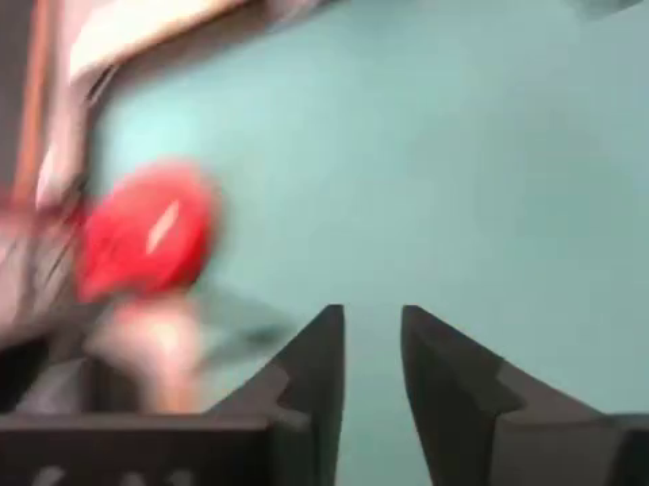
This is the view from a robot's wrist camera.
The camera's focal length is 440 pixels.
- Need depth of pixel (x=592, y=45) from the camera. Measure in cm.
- 37.3 centimeters.
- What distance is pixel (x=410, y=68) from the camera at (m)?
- Estimated at 0.424 meters.
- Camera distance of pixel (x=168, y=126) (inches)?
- I'd estimate 19.8 inches.
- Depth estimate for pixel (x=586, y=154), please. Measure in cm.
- 35.0 centimeters or so.
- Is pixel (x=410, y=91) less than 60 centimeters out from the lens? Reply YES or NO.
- YES
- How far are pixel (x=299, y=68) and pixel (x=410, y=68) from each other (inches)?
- Best guess: 4.7 inches.
